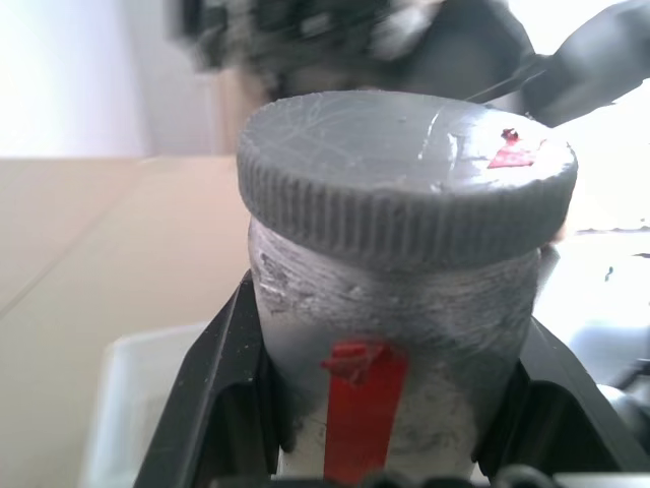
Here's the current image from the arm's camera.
Query: whats closer to the camera the spot at (587, 72) or the spot at (58, 280)
Result: The spot at (587, 72) is closer to the camera.
Query: What distance is the spot at (291, 459) from the camera at?
Result: Depth: 71 millimetres.
Query: From where this photo was taken, how far away is the spot at (481, 405)?
Result: The camera is 62 millimetres from the spot at (481, 405).
Query: Determine whether the spot at (407, 320) is located at a distance greater than 30 millimetres from the camera.
Result: yep
